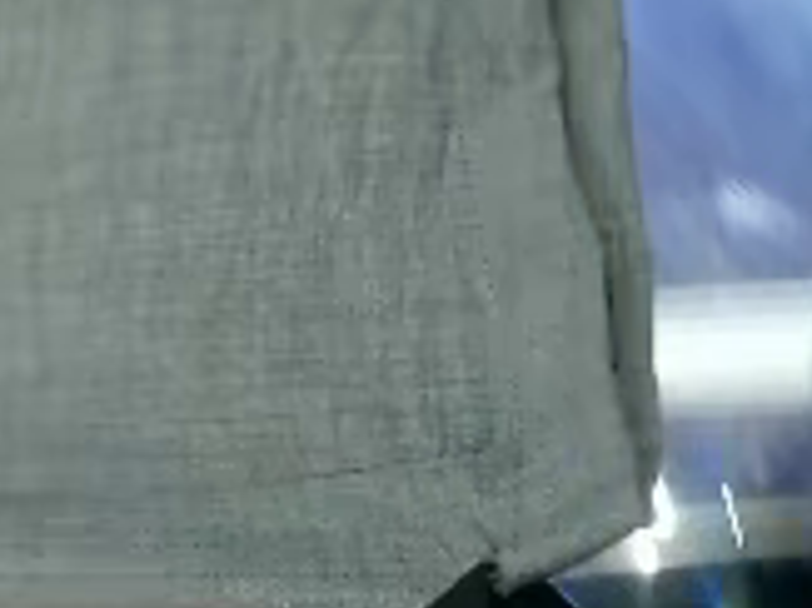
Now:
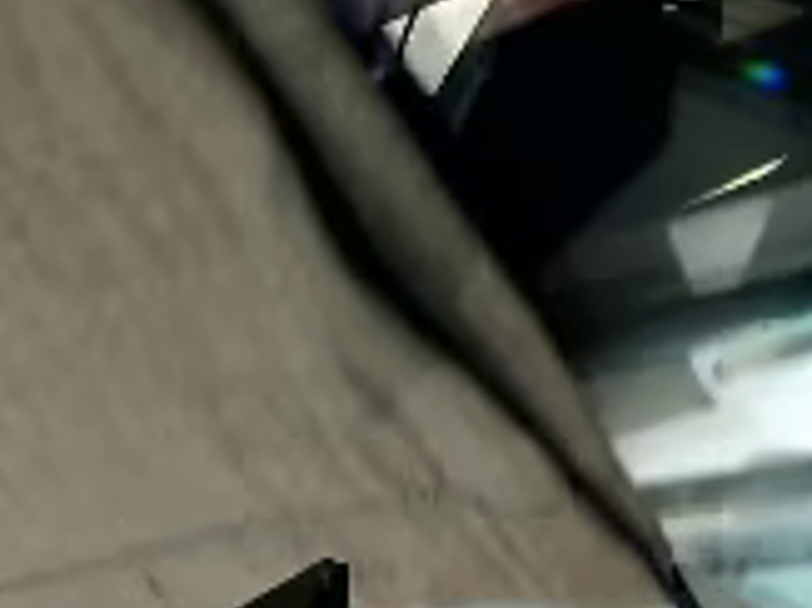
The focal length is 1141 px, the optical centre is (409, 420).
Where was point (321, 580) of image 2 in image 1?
on the gripper
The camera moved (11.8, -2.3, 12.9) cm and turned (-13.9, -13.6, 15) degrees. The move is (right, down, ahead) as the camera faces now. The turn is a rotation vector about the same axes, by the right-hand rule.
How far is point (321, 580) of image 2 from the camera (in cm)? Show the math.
Same point in image 1: it moves with the camera, so can't triangulate
Estimated depth ≈ 15.6 cm
